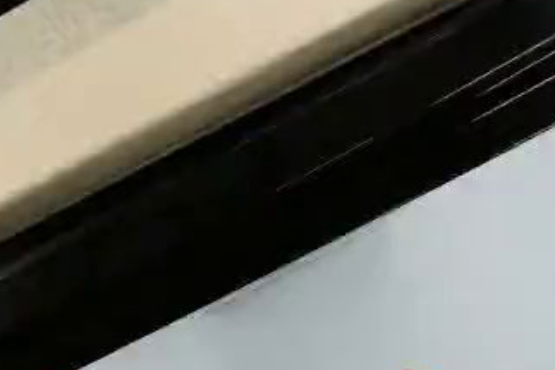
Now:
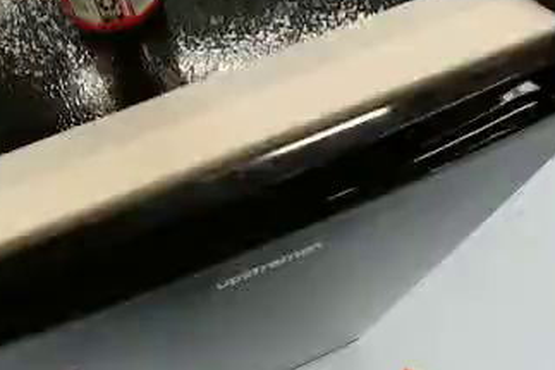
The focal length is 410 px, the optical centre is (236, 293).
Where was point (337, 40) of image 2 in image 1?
out of view
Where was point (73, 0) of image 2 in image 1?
out of view
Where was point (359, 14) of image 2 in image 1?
out of view
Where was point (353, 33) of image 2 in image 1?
out of view
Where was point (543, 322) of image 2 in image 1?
out of view
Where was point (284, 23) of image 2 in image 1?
out of view
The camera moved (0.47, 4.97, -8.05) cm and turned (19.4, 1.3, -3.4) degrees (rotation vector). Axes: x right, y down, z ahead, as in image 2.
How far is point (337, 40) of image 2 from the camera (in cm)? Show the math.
Same point in image 1: out of view, so can't triangulate
Estimated depth: about 22.1 cm
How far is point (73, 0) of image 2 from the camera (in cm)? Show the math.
Same point in image 1: out of view, so can't triangulate
Estimated depth: about 21.9 cm
